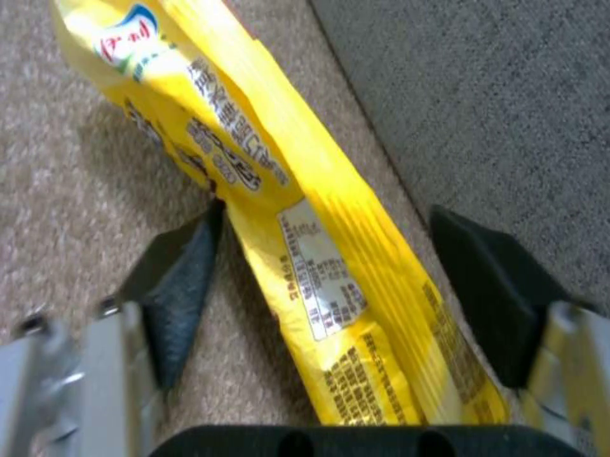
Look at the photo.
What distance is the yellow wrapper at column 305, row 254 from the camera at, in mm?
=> I'd estimate 110 mm.
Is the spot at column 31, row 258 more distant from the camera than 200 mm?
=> no
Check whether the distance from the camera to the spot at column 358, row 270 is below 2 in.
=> no
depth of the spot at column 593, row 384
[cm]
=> 6.9 cm from the camera.
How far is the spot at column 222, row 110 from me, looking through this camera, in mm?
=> Roughly 104 mm.
